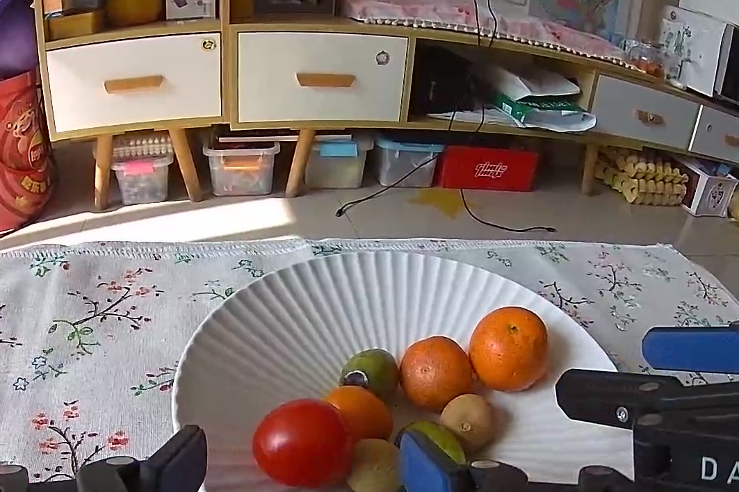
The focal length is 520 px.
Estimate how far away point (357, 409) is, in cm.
21.4
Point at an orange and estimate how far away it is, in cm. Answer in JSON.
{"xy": [510, 338], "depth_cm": 22.9}
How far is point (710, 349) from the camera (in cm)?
15.2
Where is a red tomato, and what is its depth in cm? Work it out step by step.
Location: (302, 445)
Edge pixels: (252, 443), (352, 443)
Size in the image = 352 − 252 = 100 px
Real size ≈ 3.8 cm
Depth = focal length × real size ÷ size in the image = 520 × 3.8 ÷ 100 = 19.8 cm
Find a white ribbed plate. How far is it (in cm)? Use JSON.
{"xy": [278, 341], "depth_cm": 26.1}
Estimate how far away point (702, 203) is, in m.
1.327
